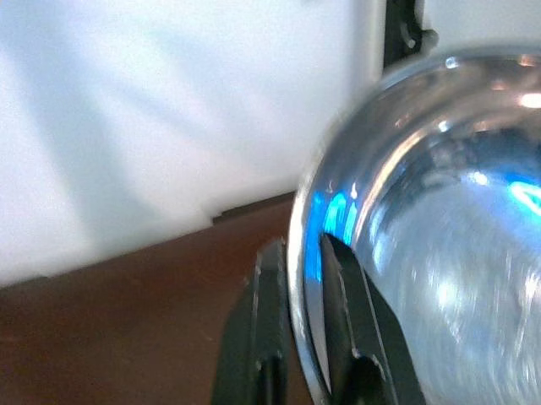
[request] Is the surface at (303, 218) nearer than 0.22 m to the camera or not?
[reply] Yes.
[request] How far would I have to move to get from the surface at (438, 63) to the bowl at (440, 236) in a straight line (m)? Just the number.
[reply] 0.064
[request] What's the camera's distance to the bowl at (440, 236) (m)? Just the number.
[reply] 0.135
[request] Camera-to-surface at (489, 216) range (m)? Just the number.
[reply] 0.139
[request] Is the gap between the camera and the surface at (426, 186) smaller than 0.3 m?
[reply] Yes.
